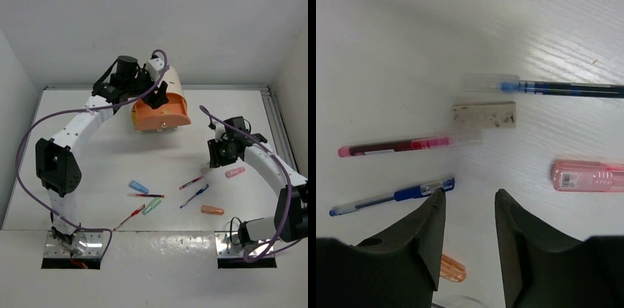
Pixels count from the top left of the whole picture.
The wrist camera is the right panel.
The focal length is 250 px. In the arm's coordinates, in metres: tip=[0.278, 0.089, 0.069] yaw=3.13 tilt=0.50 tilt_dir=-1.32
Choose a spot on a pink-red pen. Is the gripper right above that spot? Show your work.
Pink-red pen: at (403, 145)
Where the gripper would land: (484, 146)
Error right in the image ~ -0.074 m
Error up in the image ~ -0.001 m
Image right, in the arm's axes = (cos(yaw), sin(yaw)) = (cos(3.13), sin(3.13)) = (-1.000, 0.012)
Image up, in the arm's axes = (-sin(yaw), cos(yaw)) = (-0.012, -1.000)
Move = error right * image right + error up * image up = -0.074 * (-1.000, 0.012) + (-0.001) * (-0.012, -1.000) = (0.074, 0.000) m
Target = tip + move = (0.278, 0.089) + (0.074, 0.000) = (0.352, 0.089) m
Distance to move = sqrt(0.074**2 + 0.000**2) = 0.074 m
Lined up (within 0.02 m)? 0.074 >= 0.02, so no
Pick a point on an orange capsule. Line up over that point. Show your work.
Orange capsule: at (451, 267)
Where the gripper would land: (484, 146)
Error right in the image ~ -0.034 m
Error up in the image ~ -0.144 m
Image right, in the arm's axes = (cos(yaw), sin(yaw)) = (cos(3.13), sin(3.13)) = (-1.000, 0.012)
Image up, in the arm's axes = (-sin(yaw), cos(yaw)) = (-0.012, -1.000)
Move = error right * image right + error up * image up = -0.034 * (-1.000, 0.012) + (-0.144) * (-0.012, -1.000) = (0.036, 0.144) m
Target = tip + move = (0.278, 0.089) + (0.036, 0.144) = (0.314, 0.233) m
Distance to move = sqrt(0.036**2 + 0.144**2) = 0.148 m
Lined up to begin with (within 0.02 m)? 0.148 >= 0.02, so no
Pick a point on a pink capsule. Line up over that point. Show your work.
Pink capsule: at (602, 176)
Where the gripper would land: (484, 146)
Error right in the image ~ 0.103 m
Error up in the image ~ -0.020 m
Image right, in the arm's axes = (cos(yaw), sin(yaw)) = (cos(3.13), sin(3.13)) = (-1.000, 0.012)
Image up, in the arm's axes = (-sin(yaw), cos(yaw)) = (-0.012, -1.000)
Move = error right * image right + error up * image up = 0.103 * (-1.000, 0.012) + (-0.020) * (-0.012, -1.000) = (-0.103, 0.021) m
Target = tip + move = (0.278, 0.089) + (-0.103, 0.021) = (0.175, 0.110) m
Distance to move = sqrt((-0.103)**2 + 0.021**2) = 0.105 m
Lined up to begin with (within 0.02 m)? 0.105 >= 0.02, so no
